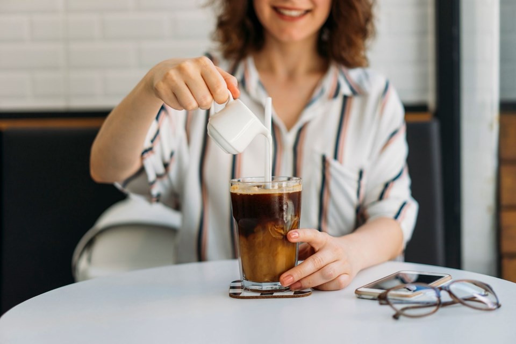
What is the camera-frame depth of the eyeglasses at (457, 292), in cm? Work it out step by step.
Edge pixels: (380, 303), (495, 293)
Real size across the line of sight: about 15.3 cm
Apparent size = sqrt((495 - 380)^2 + (303 - 293)^2) = 115 px
Focal length: about 610 px
Distance from the camera = focal length * real size / apparent size = 610 * 15.3 / 115 = 81.2 cm
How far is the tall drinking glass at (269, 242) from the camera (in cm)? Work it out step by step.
Edge pixels: (262, 177), (262, 291)
Real size across the line of sight: about 16.2 cm
Apparent size = 291 - 177 = 114 px
Distance from the camera = focal length * real size / apparent size = 610 * 16.2 / 114 = 86.7 cm
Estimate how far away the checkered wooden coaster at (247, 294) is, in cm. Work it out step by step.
Edge pixels: (228, 289), (311, 289)
Real size across the line of sight: about 11.7 cm
Apparent size = 311 - 228 = 83 px
Distance from the camera = focal length * real size / apparent size = 610 * 11.7 / 83 = 86.0 cm
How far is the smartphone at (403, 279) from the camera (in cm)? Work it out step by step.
Edge pixels: (355, 294), (448, 274)
Real size across the line of sight: about 14.4 cm
Apparent size = sqrt((448 - 355)^2 + (294 - 274)^2) = 95 px
Distance from the camera = focal length * real size / apparent size = 610 * 14.4 / 95 = 92.5 cm
